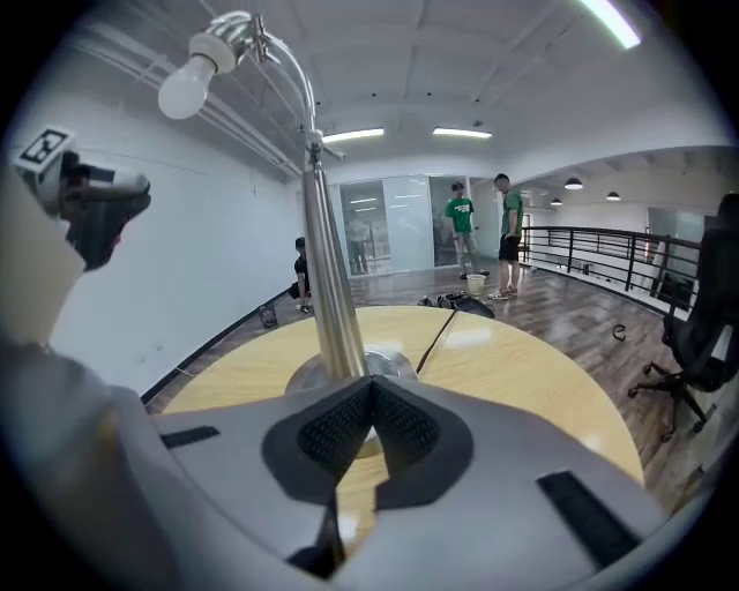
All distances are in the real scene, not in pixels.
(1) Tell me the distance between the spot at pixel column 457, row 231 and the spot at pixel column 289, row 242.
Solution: I get 12.9 ft.
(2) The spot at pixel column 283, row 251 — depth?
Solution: Close to 12.8 ft.
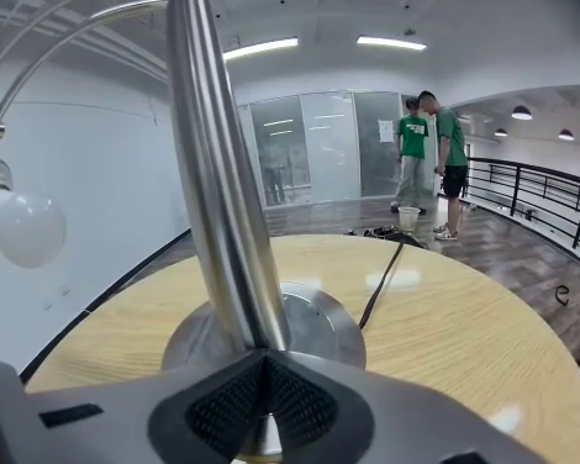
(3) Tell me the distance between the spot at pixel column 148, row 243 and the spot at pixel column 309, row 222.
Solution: I get 8.3 ft.
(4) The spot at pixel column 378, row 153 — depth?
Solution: Close to 13.2 ft.
